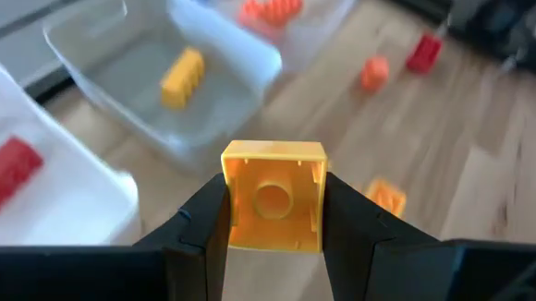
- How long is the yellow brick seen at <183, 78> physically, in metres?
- 0.073 metres.
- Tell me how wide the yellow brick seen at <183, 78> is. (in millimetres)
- 36 millimetres.
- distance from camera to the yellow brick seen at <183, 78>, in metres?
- 0.319 metres.
